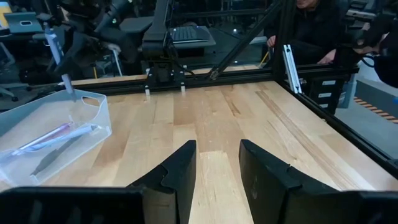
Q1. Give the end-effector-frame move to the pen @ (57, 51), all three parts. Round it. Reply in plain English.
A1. The fingertips need to go 26 cm left, 4 cm up and 26 cm forward.

